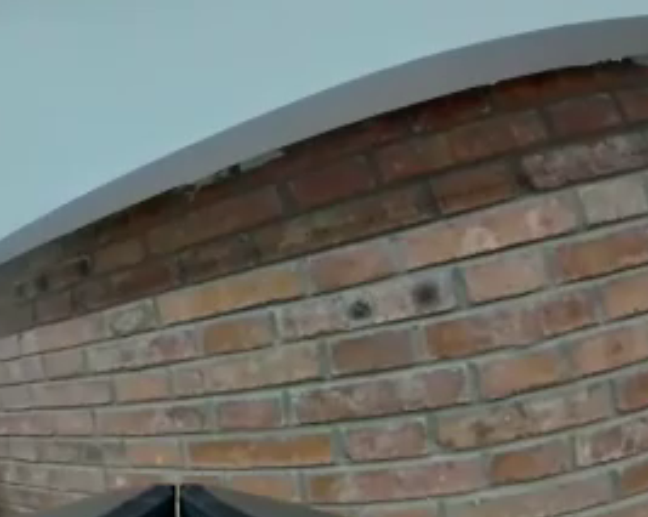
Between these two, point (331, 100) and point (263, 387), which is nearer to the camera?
point (331, 100)

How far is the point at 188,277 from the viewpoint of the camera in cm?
53.2

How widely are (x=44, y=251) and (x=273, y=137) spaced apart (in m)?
0.51

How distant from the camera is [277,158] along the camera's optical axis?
0.53 metres

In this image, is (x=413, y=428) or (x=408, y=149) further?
(x=408, y=149)

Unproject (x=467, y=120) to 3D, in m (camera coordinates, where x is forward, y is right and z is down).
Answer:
(0.504, 0.196, -0.183)

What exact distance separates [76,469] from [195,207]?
0.55m

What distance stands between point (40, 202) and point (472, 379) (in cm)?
64.2

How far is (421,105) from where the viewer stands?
51.4 centimetres

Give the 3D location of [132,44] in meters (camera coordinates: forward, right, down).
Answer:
(0.431, -0.241, -0.308)

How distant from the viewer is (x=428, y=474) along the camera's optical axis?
0.45 m

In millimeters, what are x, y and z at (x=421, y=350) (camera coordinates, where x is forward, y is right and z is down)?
(479, 127, 114)

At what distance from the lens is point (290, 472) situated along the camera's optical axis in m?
0.47

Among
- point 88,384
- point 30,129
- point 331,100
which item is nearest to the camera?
point 331,100

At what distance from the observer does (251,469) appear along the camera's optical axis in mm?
482

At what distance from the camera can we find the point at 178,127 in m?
0.41

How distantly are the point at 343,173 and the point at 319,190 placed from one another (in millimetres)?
40

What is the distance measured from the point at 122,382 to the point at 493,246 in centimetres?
59.0

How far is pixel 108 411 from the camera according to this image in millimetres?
522

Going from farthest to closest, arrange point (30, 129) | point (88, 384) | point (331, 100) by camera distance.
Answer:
point (88, 384)
point (30, 129)
point (331, 100)

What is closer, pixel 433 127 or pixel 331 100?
pixel 331 100

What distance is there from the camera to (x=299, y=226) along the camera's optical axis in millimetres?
518

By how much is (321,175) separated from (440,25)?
235 millimetres
